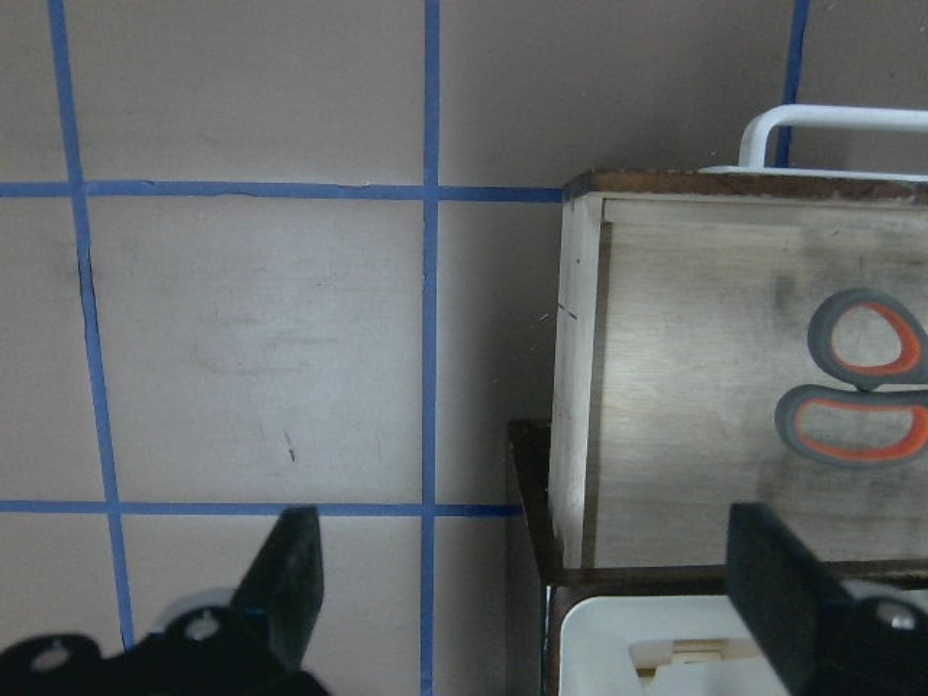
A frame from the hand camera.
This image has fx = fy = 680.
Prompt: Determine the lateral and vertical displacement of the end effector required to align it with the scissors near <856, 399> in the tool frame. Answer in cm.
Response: 19.3 cm to the right and 3.5 cm down

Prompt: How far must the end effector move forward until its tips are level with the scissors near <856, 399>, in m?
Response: 0.214 m

